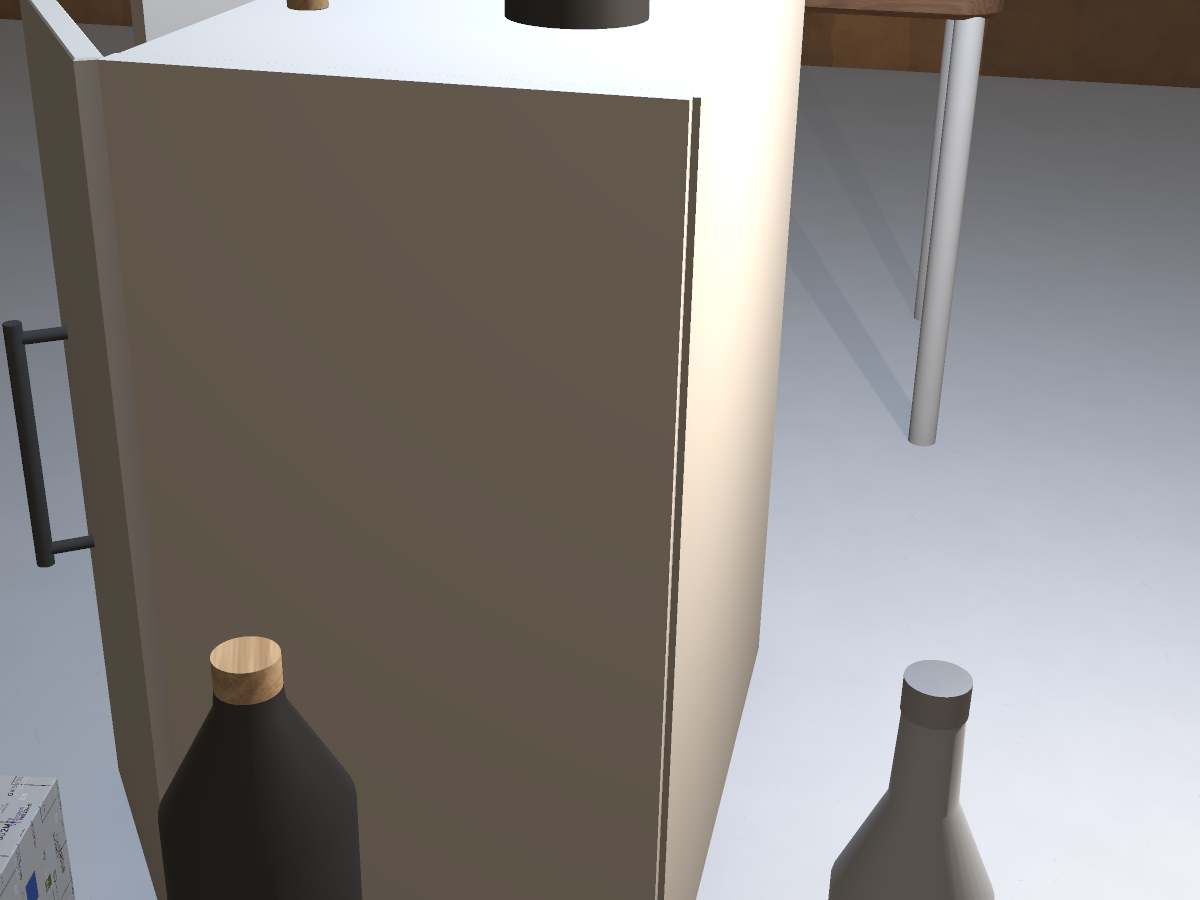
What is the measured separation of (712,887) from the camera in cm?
102.9

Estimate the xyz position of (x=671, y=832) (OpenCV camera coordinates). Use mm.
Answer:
(38, 203, 852)

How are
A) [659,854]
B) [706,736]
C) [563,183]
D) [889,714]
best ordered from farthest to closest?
[889,714]
[706,736]
[659,854]
[563,183]

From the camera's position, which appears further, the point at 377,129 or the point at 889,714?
the point at 889,714

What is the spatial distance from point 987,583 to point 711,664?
0.517m

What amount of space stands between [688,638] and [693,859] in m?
0.209

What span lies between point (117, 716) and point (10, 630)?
0.282 m

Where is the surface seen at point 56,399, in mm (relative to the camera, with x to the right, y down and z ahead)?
(-582, -54, 1721)

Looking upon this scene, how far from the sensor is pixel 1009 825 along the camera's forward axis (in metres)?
1.092

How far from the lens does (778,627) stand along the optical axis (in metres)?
1.322

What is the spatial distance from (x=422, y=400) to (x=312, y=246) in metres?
0.087

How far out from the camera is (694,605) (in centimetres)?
84.2

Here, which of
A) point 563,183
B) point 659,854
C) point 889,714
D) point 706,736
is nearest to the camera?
point 563,183

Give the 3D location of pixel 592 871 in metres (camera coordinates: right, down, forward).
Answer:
(-0.004, 0.222, 0.844)

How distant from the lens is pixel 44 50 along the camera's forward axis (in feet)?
2.706

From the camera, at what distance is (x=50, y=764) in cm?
113.3

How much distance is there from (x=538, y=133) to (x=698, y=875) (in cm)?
53.0

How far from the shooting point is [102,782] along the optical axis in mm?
1116

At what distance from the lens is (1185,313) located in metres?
2.042

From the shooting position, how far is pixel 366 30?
2.612 feet

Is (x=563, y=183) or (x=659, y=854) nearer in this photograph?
(x=563, y=183)

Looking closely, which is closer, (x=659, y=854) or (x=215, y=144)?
(x=215, y=144)

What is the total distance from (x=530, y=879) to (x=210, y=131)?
1.374 feet
